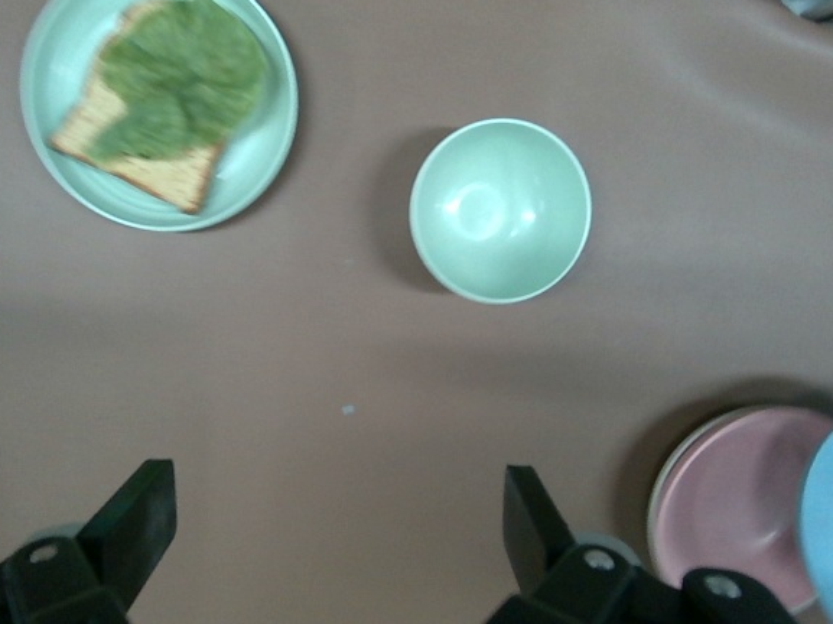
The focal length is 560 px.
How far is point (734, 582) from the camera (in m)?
0.095
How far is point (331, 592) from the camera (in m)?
0.487
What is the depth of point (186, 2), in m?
0.404
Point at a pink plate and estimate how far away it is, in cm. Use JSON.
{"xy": [725, 500], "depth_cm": 48.4}
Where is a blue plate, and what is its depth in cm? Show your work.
Pixel: (77, 20)
Endpoints: (20, 93), (296, 93)
Size in pixels = 296 - 20 = 276 px
Physical size ≈ 20.1 cm
Distance = focal length · physical size / size in pixels = 560 · 20.1 / 276 = 40.8 cm
